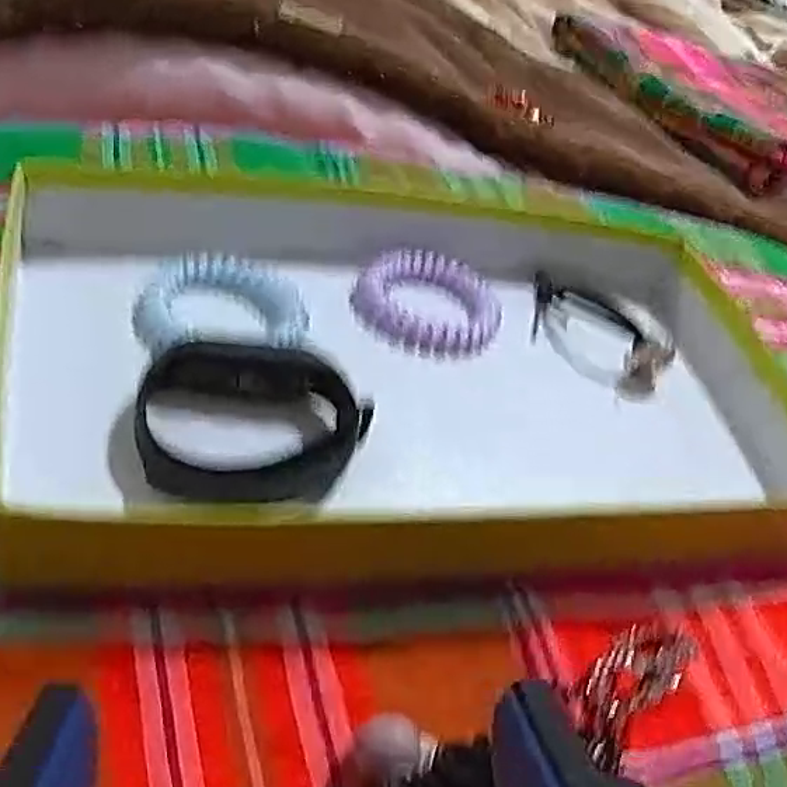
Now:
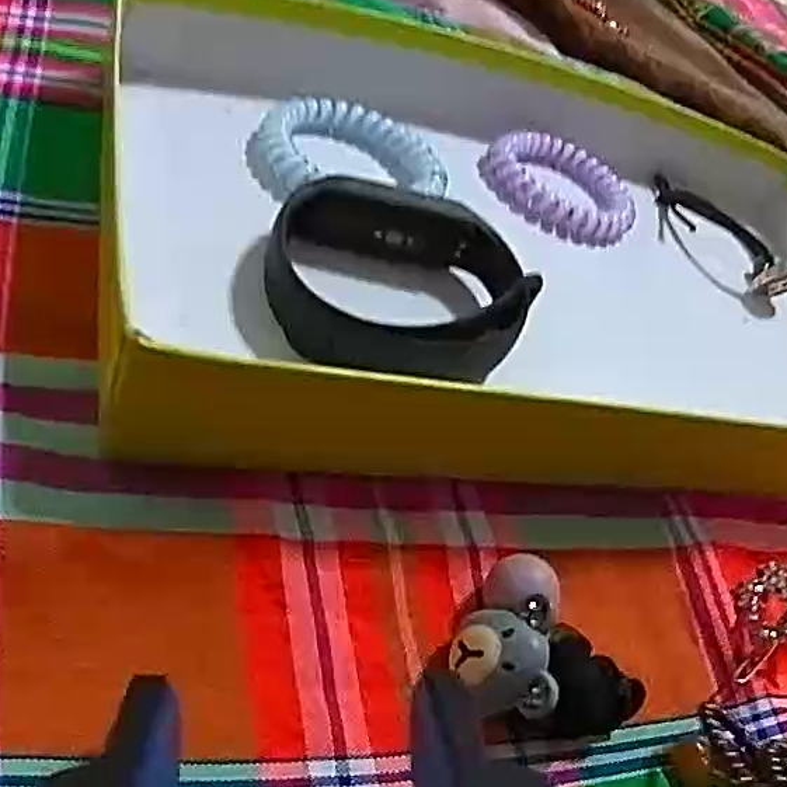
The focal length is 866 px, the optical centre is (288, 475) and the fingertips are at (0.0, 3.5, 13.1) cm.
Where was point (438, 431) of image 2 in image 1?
[270, 553]
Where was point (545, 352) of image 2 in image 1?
[399, 461]
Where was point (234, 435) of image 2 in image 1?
[95, 570]
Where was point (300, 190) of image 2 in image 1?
[167, 353]
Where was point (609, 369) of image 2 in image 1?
[461, 471]
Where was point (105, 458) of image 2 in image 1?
[0, 589]
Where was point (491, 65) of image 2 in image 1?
[362, 202]
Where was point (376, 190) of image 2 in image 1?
[228, 347]
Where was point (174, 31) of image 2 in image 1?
[74, 210]
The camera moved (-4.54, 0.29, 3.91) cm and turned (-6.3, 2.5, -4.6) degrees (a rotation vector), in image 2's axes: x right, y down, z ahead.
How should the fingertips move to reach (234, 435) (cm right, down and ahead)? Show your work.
Match in image 1: (95, 570)
Lens distortion: small
Without the rotation = (95, 570) rotated by (6.3, -2.5, 4.6) degrees = (53, 458)
Shift in x = 53 - 234 = -181 px
Pixels from centre = 53 - 288 = -235 px
Depth = (focal length * move right - pixels from centre * move ahead) / shift = (866 * (-4.54) - (-235) * 3.91) / (-181) = (-3931.64 - (-918.85)) / (-181) = -3012.79 / (-181) = 16.6 cm
Right of the camera = (x - centre x) * depth / focal length = (234 - 288) * 16.6 / 866 = -1.0 cm
Down from the camera = (y - centre y) * depth / focal length = (435 - 475) * 16.6 / 866 = -0.8 cm
Offset = (right, down, depth) - fingertips = (-1.0, -0.8, 16.6) - (0.0, 3.5, 13.1) = (-1.0, -4.3, 3.5) cm
Would closing now pinch that exact spot? no
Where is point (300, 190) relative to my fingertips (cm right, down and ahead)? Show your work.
Match in image 1: (167, 353)
Lens distortion: small
Without the rotation = (167, 353) rotated by (6.3, -2.5, 4.6) degrees = (139, 242)
Shift in x = 139 - 300 = -161 px
Pixels from centre = 139 - 288 = -149 px
Depth = (focal length * move right - pixels from centre * move ahead) / shift = (866 * (-4.54) - (-149) * 3.91) / (-161) = (-3931.64 - (-582.59)) / (-161) = -3349.05 / (-161) = 20.8 cm
Right of the camera ≈ 0.3 cm
Down from the camera ≈ -7.1 cm
Offset = (right, down, depth) - fingertips = (0.3, -7.1, 20.8) - (0.0, 3.5, 13.1) = (0.3, -10.6, 7.7) cm
Would closing now pinch that exact spot? no
